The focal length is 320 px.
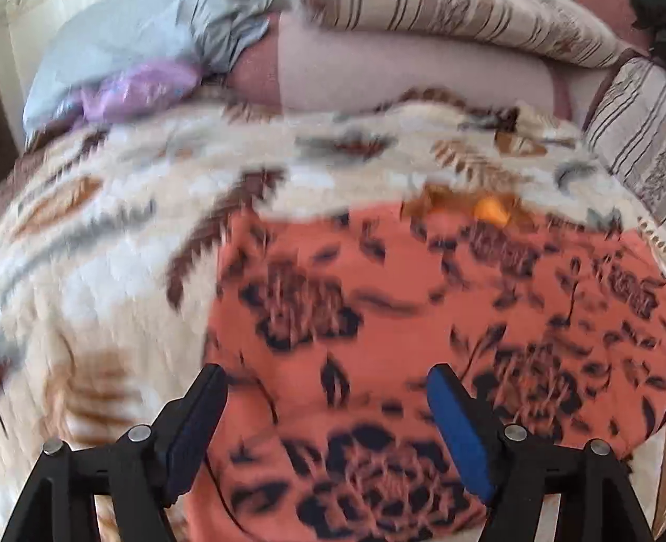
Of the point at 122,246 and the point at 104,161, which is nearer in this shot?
the point at 122,246

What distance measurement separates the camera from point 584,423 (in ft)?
0.459

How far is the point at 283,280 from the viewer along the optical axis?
0.216 metres

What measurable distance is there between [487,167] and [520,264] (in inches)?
9.24

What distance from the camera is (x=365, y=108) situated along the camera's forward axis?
548 millimetres

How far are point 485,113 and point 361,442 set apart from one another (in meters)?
0.603

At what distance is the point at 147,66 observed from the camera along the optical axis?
1.387ft

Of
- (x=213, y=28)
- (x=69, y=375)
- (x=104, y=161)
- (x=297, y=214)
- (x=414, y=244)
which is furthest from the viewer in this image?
(x=213, y=28)

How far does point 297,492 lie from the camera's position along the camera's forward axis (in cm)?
12.4

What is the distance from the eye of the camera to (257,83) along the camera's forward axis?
0.515 m

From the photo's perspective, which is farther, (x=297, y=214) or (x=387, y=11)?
(x=387, y=11)

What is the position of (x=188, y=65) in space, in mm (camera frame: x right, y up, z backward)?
(-256, 375, -455)

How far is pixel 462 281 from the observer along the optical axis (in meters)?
0.218

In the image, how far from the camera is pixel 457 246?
0.244 meters

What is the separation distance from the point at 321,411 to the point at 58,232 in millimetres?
364

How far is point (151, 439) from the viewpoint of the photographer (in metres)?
0.063

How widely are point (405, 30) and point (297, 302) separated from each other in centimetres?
57.7

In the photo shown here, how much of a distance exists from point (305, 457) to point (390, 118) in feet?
1.722

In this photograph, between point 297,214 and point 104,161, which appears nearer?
point 297,214

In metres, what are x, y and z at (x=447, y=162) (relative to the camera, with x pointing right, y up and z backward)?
(0.156, 0.148, -0.405)

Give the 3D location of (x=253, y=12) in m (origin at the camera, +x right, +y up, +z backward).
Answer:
(-0.160, 0.537, -0.496)

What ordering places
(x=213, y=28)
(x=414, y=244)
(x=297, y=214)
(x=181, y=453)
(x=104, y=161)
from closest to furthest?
(x=181, y=453), (x=414, y=244), (x=297, y=214), (x=104, y=161), (x=213, y=28)

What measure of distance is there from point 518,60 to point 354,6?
389 mm
